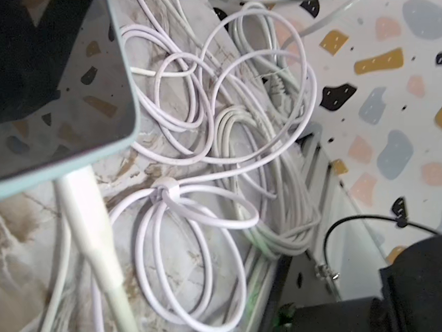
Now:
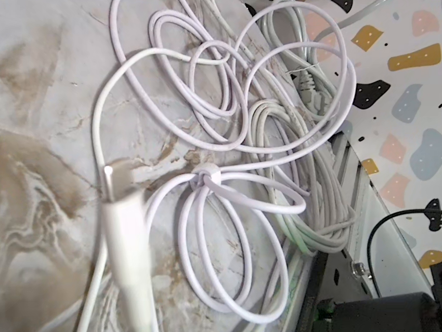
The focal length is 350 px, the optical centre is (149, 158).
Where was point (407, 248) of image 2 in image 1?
[376, 245]
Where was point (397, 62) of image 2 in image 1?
[363, 66]
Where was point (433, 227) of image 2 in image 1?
[400, 224]
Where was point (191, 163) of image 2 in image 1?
[151, 176]
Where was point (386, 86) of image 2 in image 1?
[353, 89]
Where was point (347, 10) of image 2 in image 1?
[314, 15]
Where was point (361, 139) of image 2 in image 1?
[331, 141]
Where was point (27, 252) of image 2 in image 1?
out of view
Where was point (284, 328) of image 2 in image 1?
out of view
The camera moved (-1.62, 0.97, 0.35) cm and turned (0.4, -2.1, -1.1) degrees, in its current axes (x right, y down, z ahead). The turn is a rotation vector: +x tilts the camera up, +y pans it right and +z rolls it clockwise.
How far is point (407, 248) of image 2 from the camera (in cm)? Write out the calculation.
Match in image 1: (376, 245)
Lens distortion: small, but non-square pixels can throw off triangulation
Depth ~ 47.8 cm
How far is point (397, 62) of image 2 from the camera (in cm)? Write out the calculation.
Match in image 1: (363, 66)
Lens distortion: small, but non-square pixels can throw off triangulation
Depth ~ 41.9 cm
